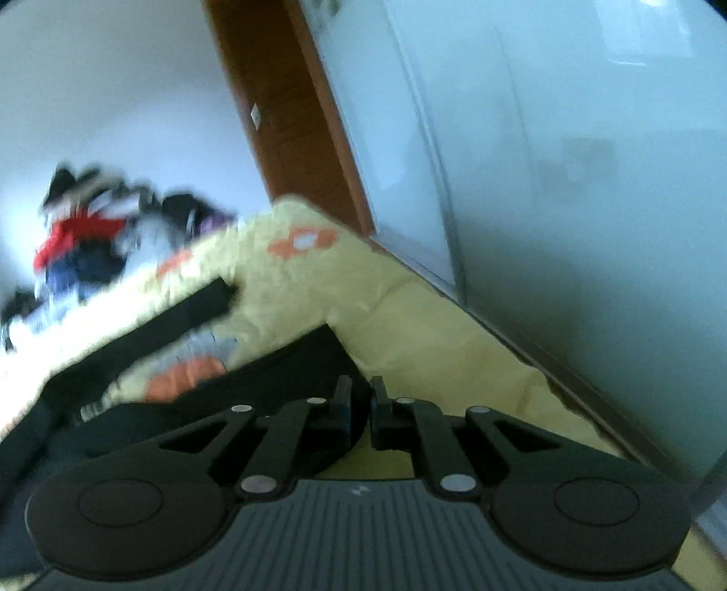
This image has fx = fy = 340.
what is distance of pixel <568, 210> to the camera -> Its depth is about 15.8 in.
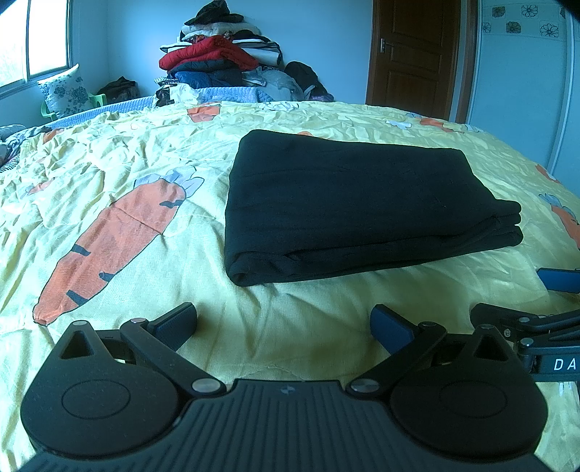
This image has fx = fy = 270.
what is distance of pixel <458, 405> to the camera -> Its depth is about 1.8 in.
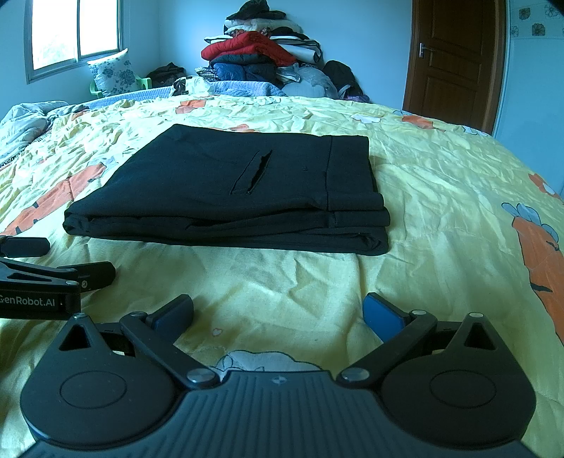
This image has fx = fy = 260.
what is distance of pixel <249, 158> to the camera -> Its depth is about 9.8 in.
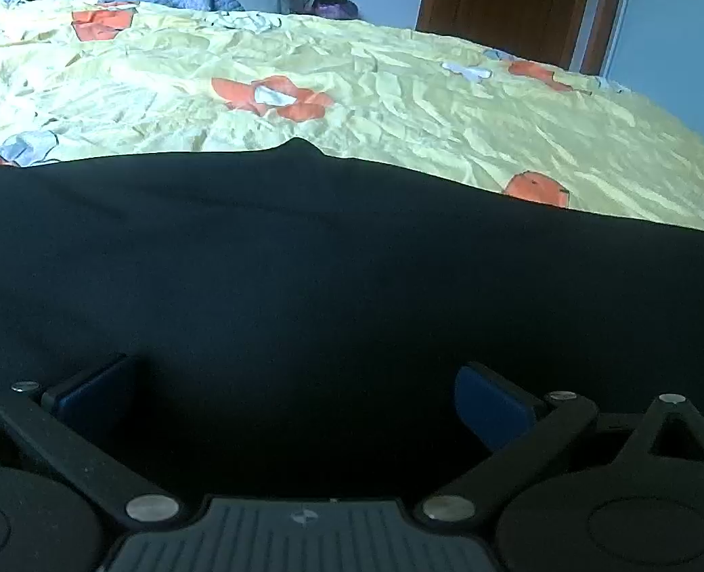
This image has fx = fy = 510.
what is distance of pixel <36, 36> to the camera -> Its depth is about 16.5 in.
